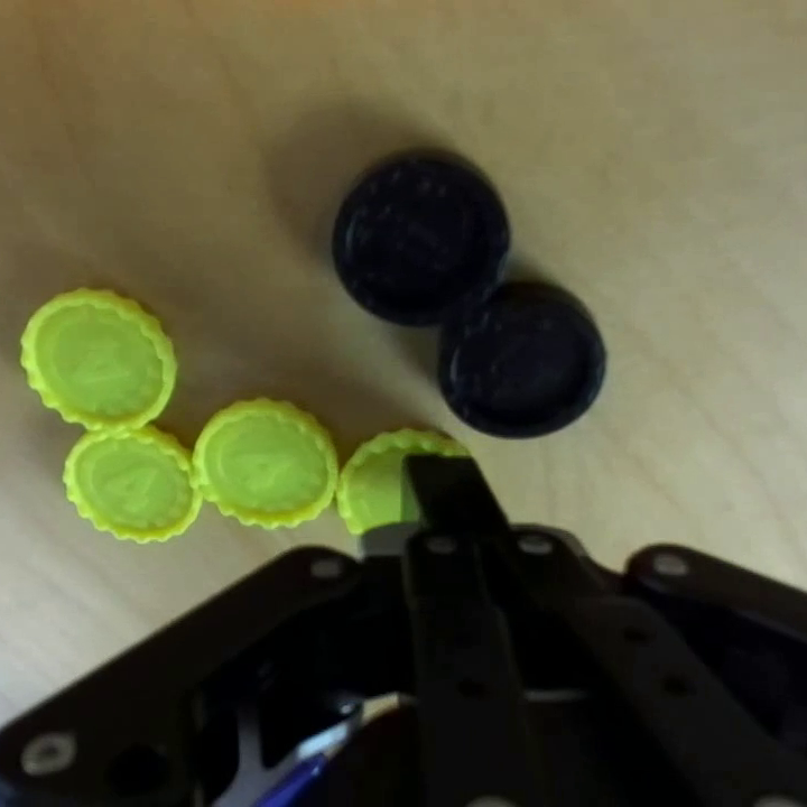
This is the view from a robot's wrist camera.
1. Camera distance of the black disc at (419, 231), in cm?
14 centimeters.
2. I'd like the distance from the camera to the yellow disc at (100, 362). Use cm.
17 centimeters.
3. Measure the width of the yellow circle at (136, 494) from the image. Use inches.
1 inch.
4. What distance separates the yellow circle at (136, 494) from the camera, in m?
0.18 meters.
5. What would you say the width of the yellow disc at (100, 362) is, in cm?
3 centimeters.
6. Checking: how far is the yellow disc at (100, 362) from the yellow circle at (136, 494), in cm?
3 centimeters.
